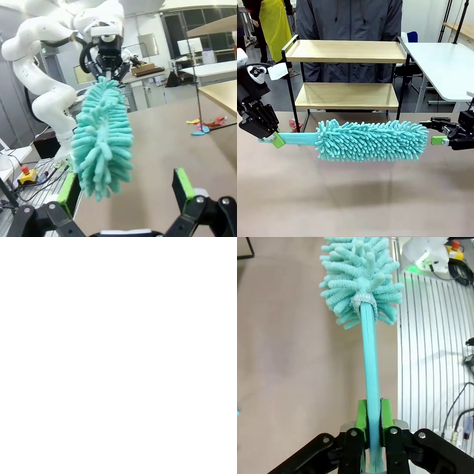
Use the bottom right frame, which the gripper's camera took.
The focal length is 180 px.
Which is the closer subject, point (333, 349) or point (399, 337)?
point (333, 349)

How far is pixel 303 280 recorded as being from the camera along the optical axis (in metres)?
0.40

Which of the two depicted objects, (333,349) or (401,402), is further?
(401,402)

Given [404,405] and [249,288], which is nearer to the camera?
[249,288]

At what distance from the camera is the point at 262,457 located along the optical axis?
0.31 meters

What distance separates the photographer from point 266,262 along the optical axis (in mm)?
394

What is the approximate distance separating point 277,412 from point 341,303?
290 mm

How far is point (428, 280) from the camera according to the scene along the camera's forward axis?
0.66 m

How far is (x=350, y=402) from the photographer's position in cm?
36.8

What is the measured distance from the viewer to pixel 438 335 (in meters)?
0.61

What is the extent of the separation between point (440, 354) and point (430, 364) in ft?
0.20

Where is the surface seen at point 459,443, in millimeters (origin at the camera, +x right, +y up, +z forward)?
(385, -325, 526)

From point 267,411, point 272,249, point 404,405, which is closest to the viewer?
point 267,411

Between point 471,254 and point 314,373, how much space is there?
0.96 meters

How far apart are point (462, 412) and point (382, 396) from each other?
0.37 metres

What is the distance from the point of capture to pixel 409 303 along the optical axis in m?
0.61

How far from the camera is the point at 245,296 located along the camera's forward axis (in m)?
0.37

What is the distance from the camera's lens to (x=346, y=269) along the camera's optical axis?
0.462ft

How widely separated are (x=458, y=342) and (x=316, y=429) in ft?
1.96

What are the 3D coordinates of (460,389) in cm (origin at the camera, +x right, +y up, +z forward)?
(39.4, -12.6, 58.1)

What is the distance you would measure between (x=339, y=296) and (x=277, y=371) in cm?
26.9

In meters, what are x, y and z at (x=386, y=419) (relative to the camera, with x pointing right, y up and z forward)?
(0.021, -0.043, 0.114)

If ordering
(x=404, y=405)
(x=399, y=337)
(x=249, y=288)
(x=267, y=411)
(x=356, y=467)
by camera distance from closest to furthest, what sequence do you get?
(x=356, y=467), (x=267, y=411), (x=249, y=288), (x=404, y=405), (x=399, y=337)
